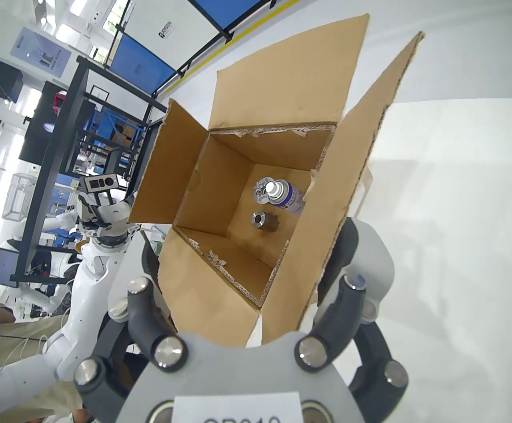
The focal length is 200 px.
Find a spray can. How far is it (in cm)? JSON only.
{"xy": [285, 196], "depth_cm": 31.8}
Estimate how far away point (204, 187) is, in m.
0.455
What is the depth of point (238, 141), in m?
0.397
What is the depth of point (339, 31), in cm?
20.4
